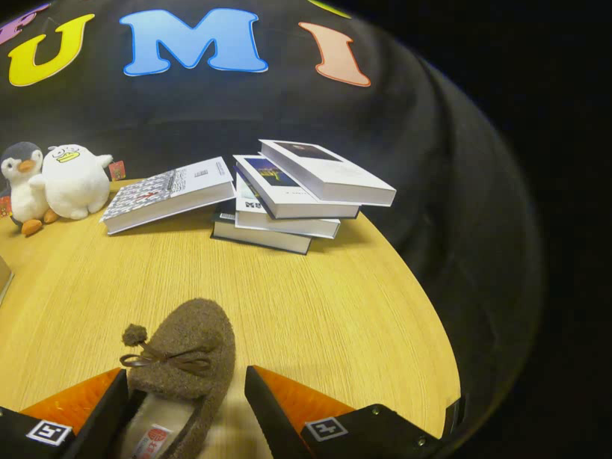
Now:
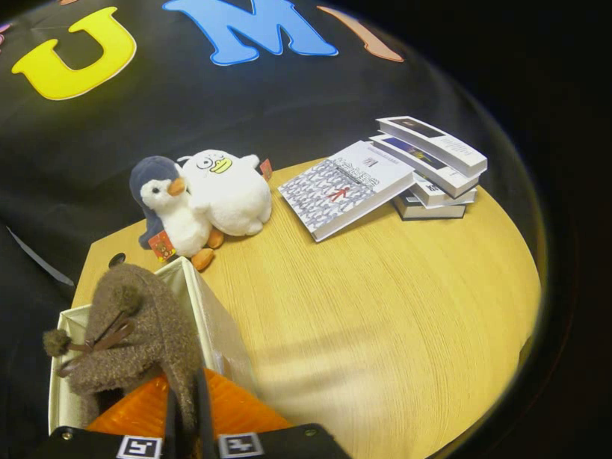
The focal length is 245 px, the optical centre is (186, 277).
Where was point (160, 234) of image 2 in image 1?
[4, 198]
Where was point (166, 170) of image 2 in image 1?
[23, 152]
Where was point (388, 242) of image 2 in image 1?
[172, 251]
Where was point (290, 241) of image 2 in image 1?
[94, 229]
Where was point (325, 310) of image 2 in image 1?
[65, 286]
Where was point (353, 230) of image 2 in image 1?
[148, 233]
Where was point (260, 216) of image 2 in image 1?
[88, 206]
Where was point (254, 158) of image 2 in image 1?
[108, 158]
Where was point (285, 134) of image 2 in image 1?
[162, 144]
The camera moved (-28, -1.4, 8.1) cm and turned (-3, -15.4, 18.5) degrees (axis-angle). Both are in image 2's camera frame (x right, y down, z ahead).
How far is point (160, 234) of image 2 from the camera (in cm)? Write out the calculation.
Match in image 1: (4, 198)
Lens distortion: too large to triangulate
Estimated depth: about 41.5 cm
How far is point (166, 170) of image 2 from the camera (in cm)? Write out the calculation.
Match in image 1: (23, 152)
Lens distortion: too large to triangulate
Estimated depth: about 36.1 cm
